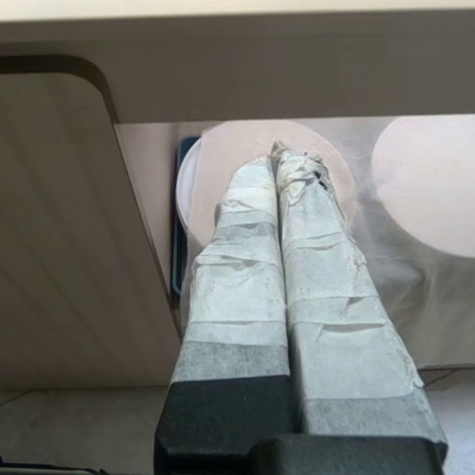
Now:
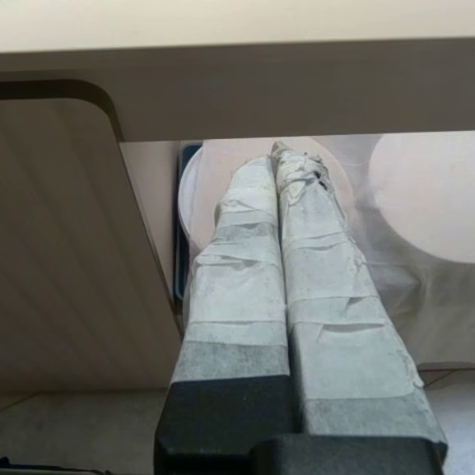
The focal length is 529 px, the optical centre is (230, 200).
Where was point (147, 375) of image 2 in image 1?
[144, 373]
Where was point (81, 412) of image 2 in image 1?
[77, 411]
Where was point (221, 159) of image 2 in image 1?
[220, 150]
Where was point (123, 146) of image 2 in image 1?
[118, 130]
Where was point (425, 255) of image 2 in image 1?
[429, 249]
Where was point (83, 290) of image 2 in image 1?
[77, 282]
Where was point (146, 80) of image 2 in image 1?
[142, 54]
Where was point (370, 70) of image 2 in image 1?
[378, 44]
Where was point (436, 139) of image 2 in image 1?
[440, 131]
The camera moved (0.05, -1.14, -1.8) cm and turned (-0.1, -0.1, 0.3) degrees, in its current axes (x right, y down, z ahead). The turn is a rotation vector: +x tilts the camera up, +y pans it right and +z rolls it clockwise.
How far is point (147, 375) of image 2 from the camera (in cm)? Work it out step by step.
Same point in image 1: (144, 373)
Lens distortion: small
Corrected for the turn = (144, 373) rotated by (0.1, 0.1, -0.3) degrees = (146, 372)
Shift in y = 372 - 375 = -3 px, too small to triangulate
Estimated depth ≈ 95.2 cm
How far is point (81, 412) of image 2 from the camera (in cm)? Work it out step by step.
Same point in image 1: (77, 411)
Lens distortion: small
Corrected for the turn = (77, 411) rotated by (0.1, 0.1, -0.3) degrees = (79, 411)
Shift in x = 79 - 81 = -2 px, too small to triangulate
Estimated depth ≈ 105.6 cm
